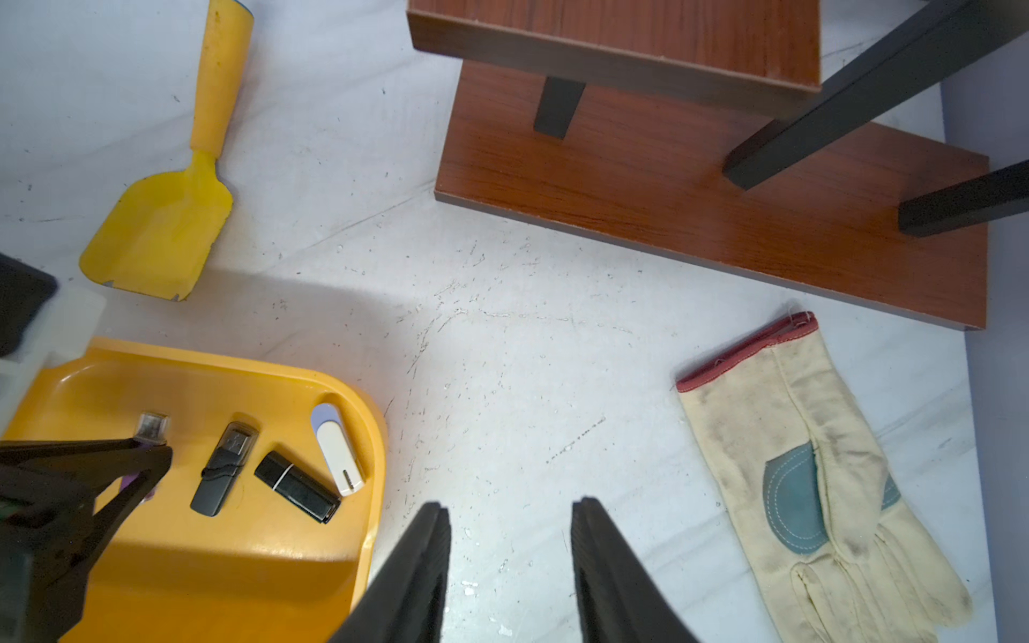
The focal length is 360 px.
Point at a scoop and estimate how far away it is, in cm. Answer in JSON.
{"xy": [168, 223], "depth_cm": 25.5}
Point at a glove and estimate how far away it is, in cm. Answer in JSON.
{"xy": [808, 473], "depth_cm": 28.2}
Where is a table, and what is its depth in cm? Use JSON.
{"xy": [529, 362], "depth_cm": 27.6}
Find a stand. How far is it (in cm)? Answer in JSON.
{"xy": [724, 212], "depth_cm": 28.7}
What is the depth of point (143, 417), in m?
0.240
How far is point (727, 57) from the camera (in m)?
0.129
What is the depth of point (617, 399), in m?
0.280
